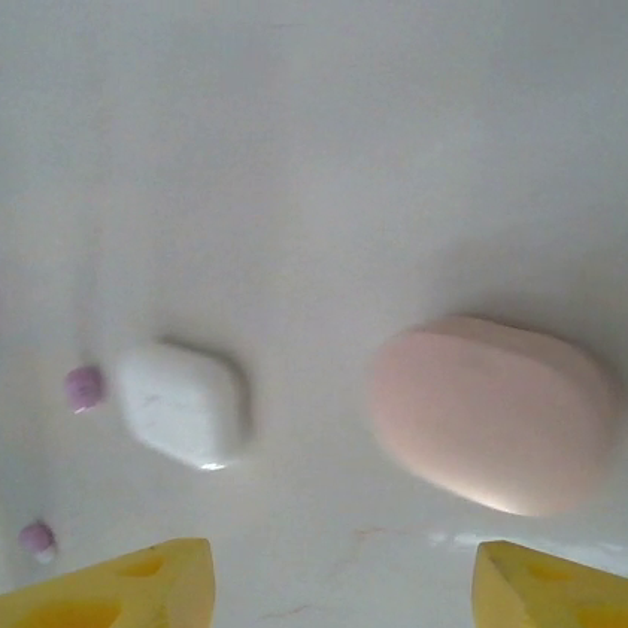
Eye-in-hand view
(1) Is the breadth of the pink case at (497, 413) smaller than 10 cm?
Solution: yes
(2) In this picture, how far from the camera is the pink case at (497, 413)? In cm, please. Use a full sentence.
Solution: The pink case at (497, 413) has a depth from the camera of 13.2 cm.
